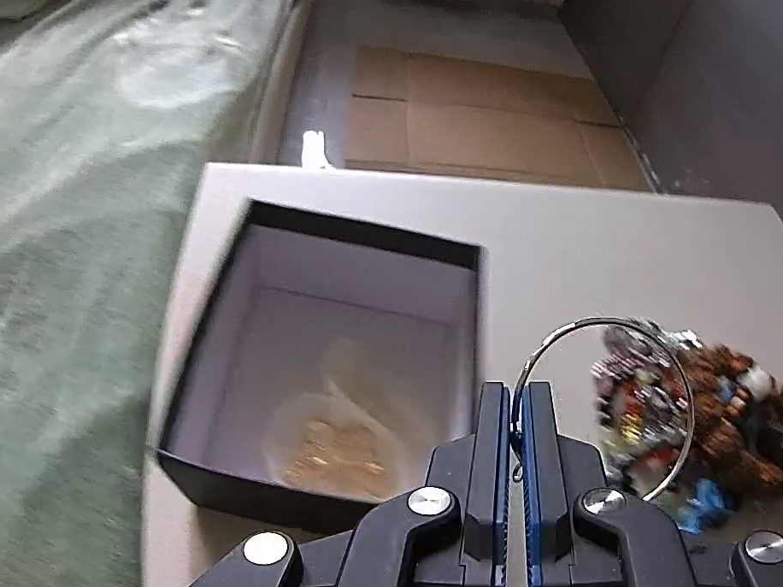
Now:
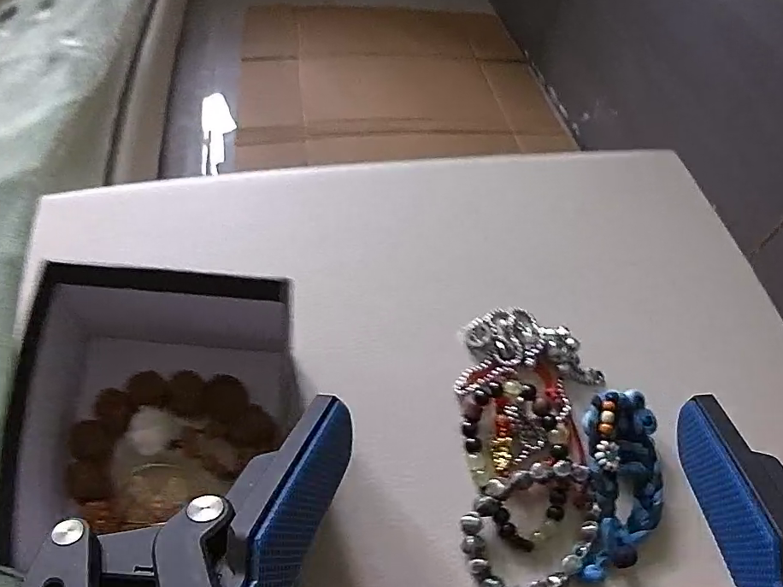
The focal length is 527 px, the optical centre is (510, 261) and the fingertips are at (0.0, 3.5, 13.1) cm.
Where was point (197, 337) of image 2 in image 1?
[366, 300]
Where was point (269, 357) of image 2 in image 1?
[432, 327]
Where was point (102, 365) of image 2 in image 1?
[266, 314]
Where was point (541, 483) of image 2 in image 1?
[660, 459]
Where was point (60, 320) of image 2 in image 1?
[246, 258]
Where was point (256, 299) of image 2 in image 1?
[448, 263]
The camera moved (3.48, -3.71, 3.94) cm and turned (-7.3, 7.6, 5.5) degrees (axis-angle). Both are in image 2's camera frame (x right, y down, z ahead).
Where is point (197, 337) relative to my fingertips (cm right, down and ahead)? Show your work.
Match in image 1: (366, 300)
Lens distortion: too large to triangulate
Depth by eye: about 19.2 cm
Right of the camera: about -13.1 cm
Down from the camera: about 3.2 cm
Offset = (right, down, depth) - fingertips = (-13.1, 3.2, 19.2) - (0.0, 3.5, 13.1) = (-13.1, -0.3, 6.1) cm
Would closing now pinch that exact spot? no
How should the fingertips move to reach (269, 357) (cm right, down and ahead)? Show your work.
Match in image 1: (432, 327)
Lens distortion: too large to triangulate
Depth by eye: about 20.7 cm
Right of the camera: about -10.3 cm
Down from the camera: about 4.1 cm
Offset = (right, down, depth) - fingertips = (-10.3, 4.1, 20.7) - (0.0, 3.5, 13.1) = (-10.3, 0.6, 7.6) cm
Would closing now pinch that exact spot? no
